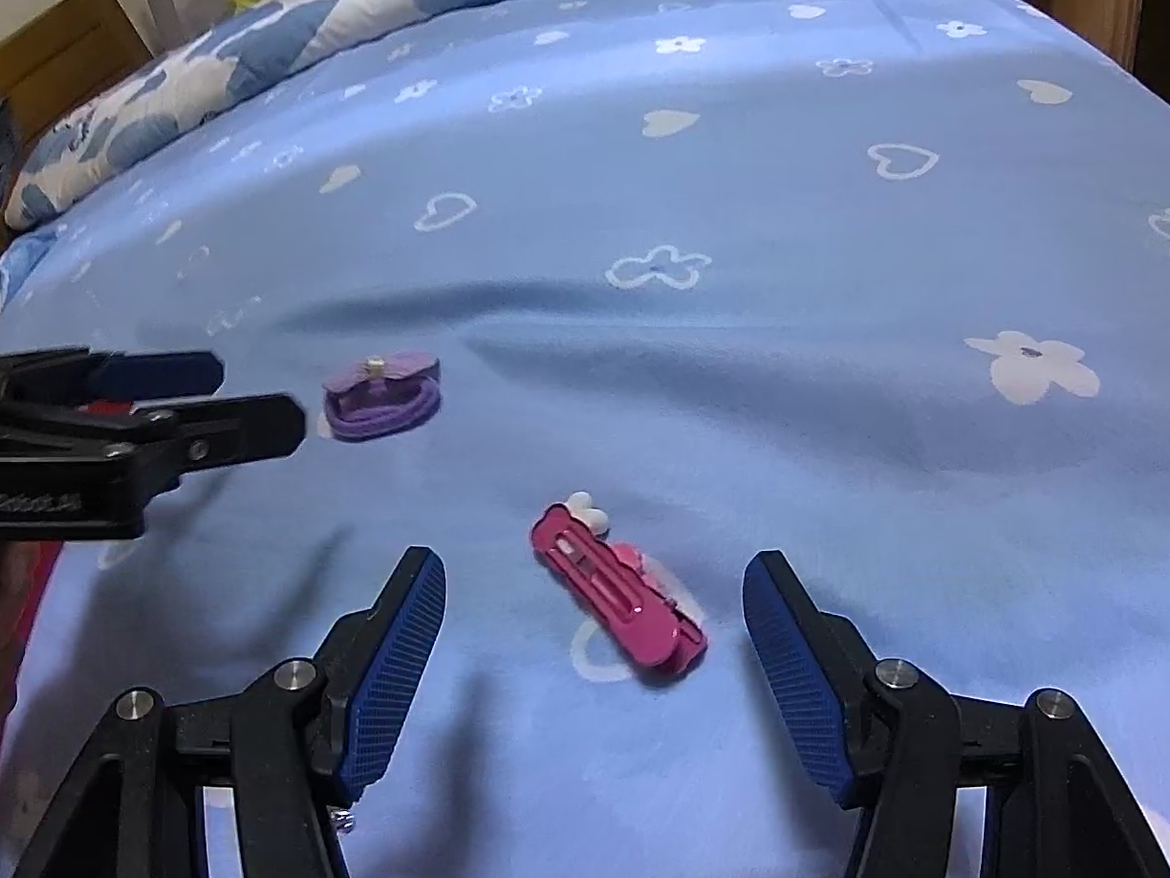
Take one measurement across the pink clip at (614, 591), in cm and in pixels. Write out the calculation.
Real size ≈ 1.7 cm
Edge pixels: (592, 612), (642, 566)
Apparent size = √((642 − 592)² + (612 − 566)²) = 68 px
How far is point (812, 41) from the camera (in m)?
0.370
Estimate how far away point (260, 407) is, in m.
0.147
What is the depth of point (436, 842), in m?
0.111
